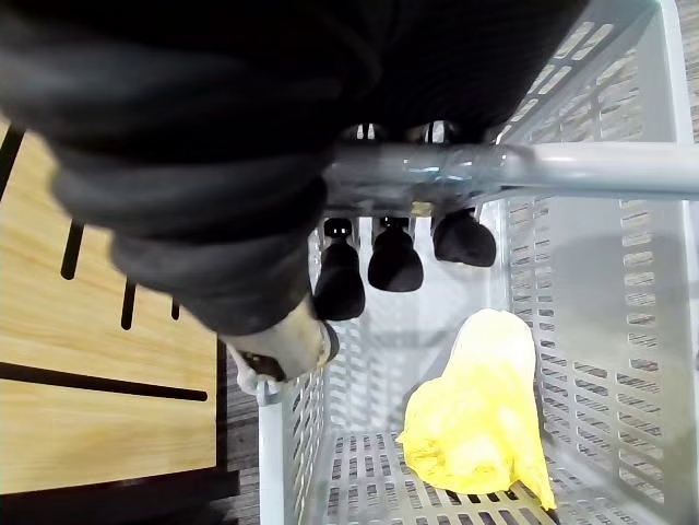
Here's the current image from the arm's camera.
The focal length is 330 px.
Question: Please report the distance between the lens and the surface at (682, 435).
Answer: 17.8cm

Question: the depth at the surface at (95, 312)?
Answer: 36.5cm

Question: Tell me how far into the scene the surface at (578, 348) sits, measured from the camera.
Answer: 25.5cm

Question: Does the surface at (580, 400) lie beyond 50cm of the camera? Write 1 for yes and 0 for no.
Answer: 0

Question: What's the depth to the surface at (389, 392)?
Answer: 33.1cm

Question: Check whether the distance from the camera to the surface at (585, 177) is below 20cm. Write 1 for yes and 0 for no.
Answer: 1

